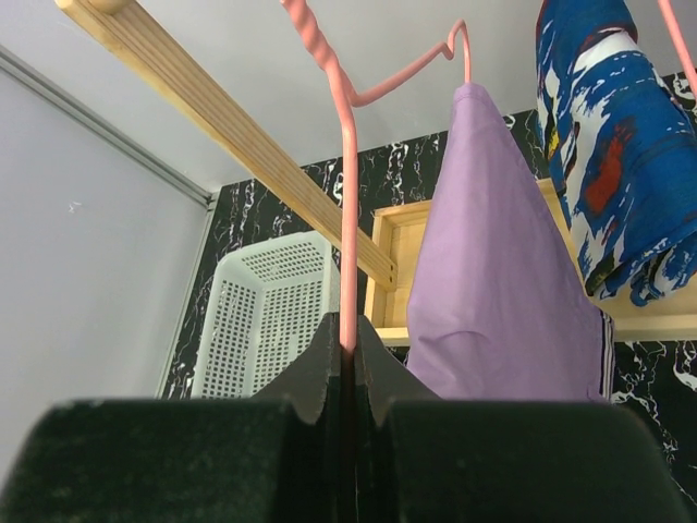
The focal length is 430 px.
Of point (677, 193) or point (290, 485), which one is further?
point (677, 193)

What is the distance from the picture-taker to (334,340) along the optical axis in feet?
0.370

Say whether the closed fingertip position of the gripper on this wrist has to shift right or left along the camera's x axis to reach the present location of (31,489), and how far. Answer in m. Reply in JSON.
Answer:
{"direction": "left", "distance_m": 0.021}

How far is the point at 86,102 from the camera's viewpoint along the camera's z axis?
87.5 centimetres

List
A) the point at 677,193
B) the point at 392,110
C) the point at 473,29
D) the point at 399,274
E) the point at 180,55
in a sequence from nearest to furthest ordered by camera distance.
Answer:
the point at 677,193 → the point at 180,55 → the point at 473,29 → the point at 399,274 → the point at 392,110

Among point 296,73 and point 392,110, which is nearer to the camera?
point 296,73

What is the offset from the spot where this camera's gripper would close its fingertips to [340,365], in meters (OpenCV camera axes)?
(-0.001, 0.003, -0.052)

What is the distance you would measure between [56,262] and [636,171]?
3.131 feet

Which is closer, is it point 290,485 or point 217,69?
point 290,485

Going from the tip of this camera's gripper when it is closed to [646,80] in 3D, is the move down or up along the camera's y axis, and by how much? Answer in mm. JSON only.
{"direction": "up", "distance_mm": 150}

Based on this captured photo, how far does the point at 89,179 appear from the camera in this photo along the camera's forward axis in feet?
2.962

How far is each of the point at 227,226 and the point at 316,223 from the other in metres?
0.571

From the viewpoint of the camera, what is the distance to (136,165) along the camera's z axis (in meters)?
1.002

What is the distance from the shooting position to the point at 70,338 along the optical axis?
846mm

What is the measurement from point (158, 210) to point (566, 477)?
3.734ft

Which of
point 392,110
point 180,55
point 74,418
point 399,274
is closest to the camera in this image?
point 74,418

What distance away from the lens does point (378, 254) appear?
68.4 cm

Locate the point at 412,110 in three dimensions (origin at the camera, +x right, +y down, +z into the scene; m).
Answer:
(0.111, -0.290, 0.793)

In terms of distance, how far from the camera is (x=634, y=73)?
300 millimetres

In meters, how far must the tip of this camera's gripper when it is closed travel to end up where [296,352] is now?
0.654

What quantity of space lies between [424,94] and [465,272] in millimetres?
626

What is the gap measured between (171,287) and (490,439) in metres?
1.128

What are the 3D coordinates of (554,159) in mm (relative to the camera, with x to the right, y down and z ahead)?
(224, -118, 470)

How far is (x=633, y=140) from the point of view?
0.293 metres

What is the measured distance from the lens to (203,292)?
0.987m

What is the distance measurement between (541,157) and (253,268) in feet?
1.843

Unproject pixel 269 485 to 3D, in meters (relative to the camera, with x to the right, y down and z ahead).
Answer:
(-0.006, 0.017, 0.032)
